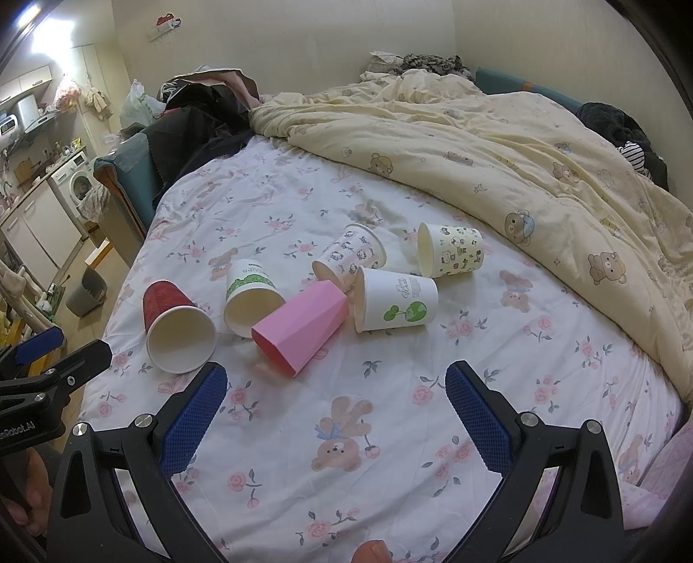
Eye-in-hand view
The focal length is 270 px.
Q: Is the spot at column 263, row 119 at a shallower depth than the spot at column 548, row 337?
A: No
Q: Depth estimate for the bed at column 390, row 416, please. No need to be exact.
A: 9 inches
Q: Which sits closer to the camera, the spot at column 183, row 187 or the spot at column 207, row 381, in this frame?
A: The spot at column 207, row 381
